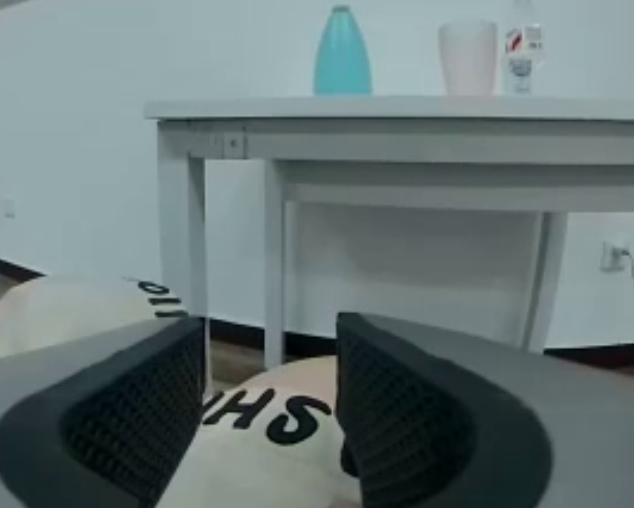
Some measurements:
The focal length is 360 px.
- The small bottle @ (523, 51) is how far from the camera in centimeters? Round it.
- 53 centimeters.
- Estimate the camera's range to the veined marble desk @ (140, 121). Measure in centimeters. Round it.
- I'd need a view that shows the veined marble desk, and this one doesn't.
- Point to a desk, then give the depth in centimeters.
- (463, 122), 39 centimeters
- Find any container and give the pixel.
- (339, 51)
